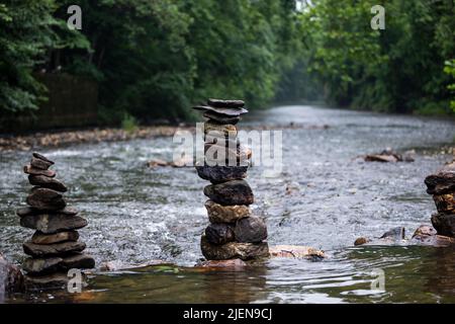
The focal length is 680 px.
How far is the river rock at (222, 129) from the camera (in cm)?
838.3
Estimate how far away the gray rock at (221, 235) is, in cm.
812.5
